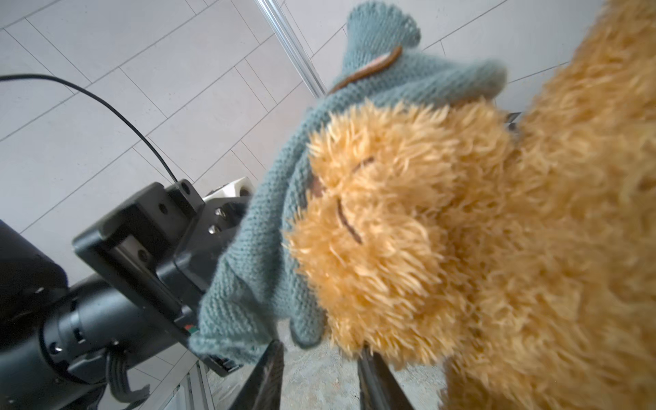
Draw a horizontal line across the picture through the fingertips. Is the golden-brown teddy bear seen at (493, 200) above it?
Yes.
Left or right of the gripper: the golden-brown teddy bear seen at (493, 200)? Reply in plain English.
The golden-brown teddy bear seen at (493, 200) lies to the gripper's right.
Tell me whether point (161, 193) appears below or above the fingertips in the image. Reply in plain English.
Point (161, 193) appears above the fingertips in the image.
